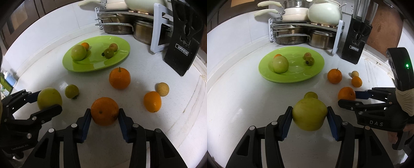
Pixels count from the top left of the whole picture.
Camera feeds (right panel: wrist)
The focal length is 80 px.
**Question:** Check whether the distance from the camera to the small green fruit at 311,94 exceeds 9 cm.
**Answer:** yes

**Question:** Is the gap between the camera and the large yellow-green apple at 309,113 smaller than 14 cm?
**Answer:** yes

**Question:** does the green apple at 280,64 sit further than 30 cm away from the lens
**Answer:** no

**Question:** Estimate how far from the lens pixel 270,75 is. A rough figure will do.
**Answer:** 19 cm

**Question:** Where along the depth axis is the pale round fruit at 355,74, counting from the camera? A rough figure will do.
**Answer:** 23 cm

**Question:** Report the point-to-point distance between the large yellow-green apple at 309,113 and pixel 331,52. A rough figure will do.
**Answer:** 36 cm

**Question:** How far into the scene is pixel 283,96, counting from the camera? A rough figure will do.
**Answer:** 17 cm

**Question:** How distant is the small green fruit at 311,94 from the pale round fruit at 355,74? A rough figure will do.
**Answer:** 18 cm

